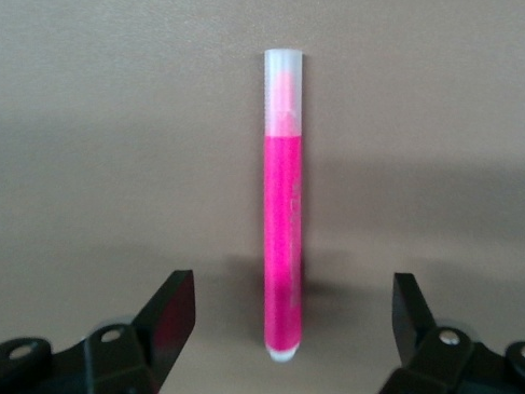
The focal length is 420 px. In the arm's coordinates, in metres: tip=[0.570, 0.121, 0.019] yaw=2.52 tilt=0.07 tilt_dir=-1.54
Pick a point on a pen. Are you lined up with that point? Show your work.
Pen: at (284, 213)
Where the gripper would land: (300, 276)
Offset right in the image ~ -0.006 m
Offset up in the image ~ 0.028 m
Image right, in the arm's axes = (cos(yaw), sin(yaw)) = (cos(2.52), sin(2.52)) = (-0.813, 0.582)
Image up, in the arm's axes = (-sin(yaw), cos(yaw)) = (-0.582, -0.813)
Move = offset right * image right + offset up * image up = -0.006 * (-0.813, 0.582) + 0.028 * (-0.582, -0.813) = (-0.011, -0.026) m
Target = tip + move = (0.570, 0.121) + (-0.011, -0.026) = (0.559, 0.095) m
Distance to move = sqrt((-0.011)**2 + (-0.026)**2) = 0.028 m
Lined up (within 0.02 m)? 0.028 >= 0.02, so no
